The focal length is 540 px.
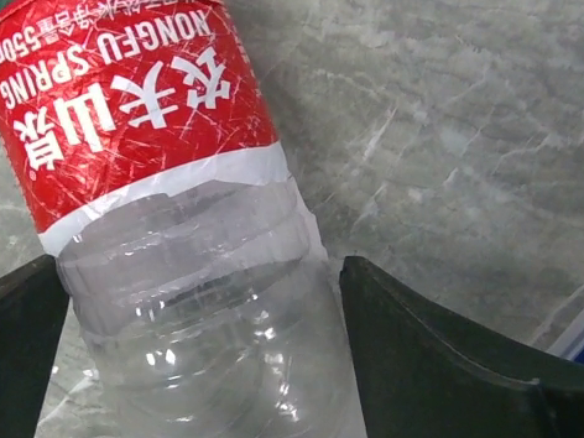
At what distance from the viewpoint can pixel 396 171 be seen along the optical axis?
0.165 metres

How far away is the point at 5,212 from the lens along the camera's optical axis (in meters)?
0.172

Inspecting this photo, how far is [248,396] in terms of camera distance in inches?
4.83

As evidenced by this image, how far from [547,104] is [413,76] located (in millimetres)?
38

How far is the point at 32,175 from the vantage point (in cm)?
10.9

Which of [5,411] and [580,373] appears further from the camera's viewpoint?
[5,411]

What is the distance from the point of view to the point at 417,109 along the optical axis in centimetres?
16.1

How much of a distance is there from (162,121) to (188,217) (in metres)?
0.020

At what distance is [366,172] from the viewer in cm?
16.5

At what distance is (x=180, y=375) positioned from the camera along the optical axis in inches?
4.57

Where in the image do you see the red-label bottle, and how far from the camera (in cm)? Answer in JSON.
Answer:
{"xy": [124, 77], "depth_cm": 10.4}

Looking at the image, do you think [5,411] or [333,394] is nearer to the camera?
[5,411]

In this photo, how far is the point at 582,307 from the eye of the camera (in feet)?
0.563

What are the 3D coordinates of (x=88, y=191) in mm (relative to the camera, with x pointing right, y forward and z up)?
(-42, 106, 6)

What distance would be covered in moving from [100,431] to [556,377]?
0.536 feet

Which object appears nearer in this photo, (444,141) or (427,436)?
(427,436)

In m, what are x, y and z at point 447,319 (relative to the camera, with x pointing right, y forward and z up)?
(0.027, 0.100, -0.018)

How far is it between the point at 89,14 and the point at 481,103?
11.1 cm
